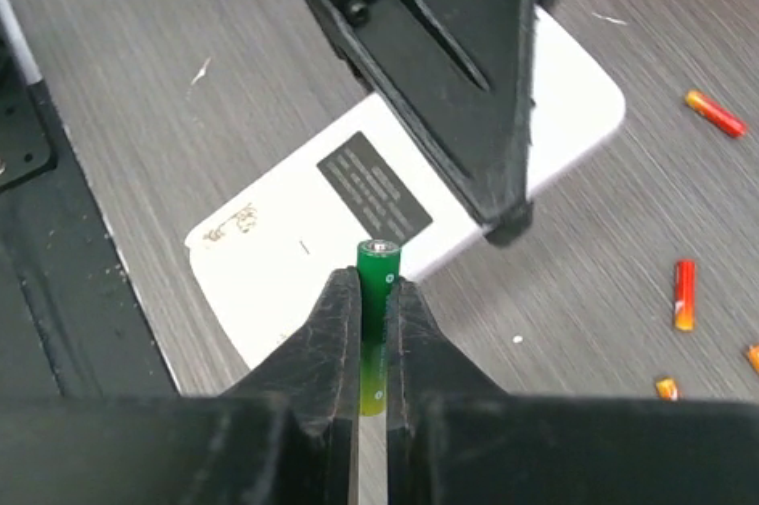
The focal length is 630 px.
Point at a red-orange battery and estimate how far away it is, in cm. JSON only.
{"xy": [698, 102], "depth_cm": 41.5}
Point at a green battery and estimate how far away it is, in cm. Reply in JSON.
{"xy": [377, 254], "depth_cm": 13.7}
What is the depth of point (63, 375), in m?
0.37
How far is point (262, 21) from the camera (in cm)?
45.2
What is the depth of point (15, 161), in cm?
41.0
